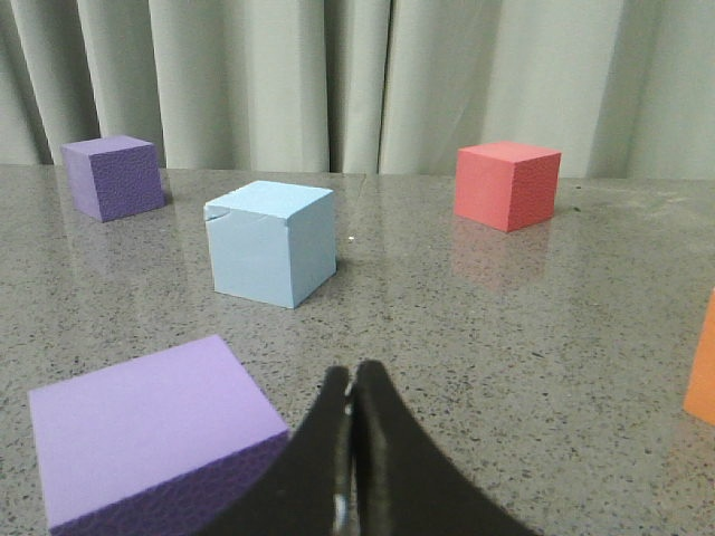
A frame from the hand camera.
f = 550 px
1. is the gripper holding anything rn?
No, the gripper isn't holding anything.
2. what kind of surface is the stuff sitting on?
A speckled, stone-look countertop
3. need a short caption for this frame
Colored blocks in front of a gripper
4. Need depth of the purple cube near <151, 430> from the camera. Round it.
6 inches
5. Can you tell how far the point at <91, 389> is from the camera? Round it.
7 inches
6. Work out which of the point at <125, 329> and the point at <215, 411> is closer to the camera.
the point at <215, 411>
